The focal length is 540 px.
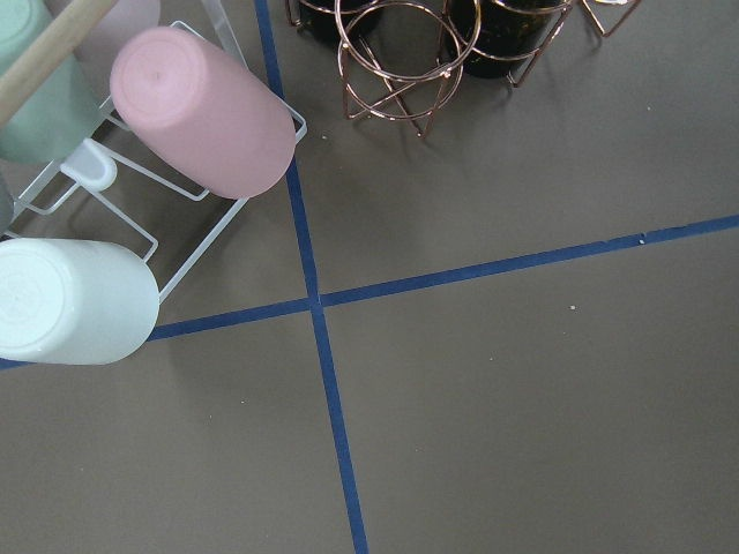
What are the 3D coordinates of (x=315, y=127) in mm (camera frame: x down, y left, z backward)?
(-121, 43, -426)

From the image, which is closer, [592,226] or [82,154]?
[82,154]

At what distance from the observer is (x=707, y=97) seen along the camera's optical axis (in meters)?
0.441

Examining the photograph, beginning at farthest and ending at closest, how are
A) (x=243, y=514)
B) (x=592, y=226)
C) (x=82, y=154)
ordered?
(x=592, y=226) > (x=243, y=514) > (x=82, y=154)

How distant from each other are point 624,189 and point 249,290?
0.308 m

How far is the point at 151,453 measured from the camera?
399mm

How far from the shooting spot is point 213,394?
405 millimetres

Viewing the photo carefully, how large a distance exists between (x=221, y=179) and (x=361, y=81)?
17.0 cm

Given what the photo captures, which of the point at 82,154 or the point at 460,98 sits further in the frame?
the point at 460,98

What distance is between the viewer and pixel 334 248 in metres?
0.418

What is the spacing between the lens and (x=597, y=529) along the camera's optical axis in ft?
1.336

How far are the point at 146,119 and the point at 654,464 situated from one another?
1.390 feet

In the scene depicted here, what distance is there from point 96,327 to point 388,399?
8.49 inches

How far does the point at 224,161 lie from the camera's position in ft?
0.994

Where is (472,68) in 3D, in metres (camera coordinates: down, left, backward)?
(-0.166, -0.081, -0.421)

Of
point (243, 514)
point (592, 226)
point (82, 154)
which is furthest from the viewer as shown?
point (592, 226)

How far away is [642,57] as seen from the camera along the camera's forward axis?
0.442 meters

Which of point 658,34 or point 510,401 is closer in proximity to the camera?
point 510,401

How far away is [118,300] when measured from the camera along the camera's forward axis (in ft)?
0.950

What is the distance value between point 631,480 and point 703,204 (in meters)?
0.227

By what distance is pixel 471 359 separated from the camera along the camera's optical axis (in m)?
0.415

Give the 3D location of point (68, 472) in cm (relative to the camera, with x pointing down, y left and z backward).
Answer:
(14.2, 22.3, -39.6)

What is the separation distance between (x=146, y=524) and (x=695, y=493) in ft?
1.369
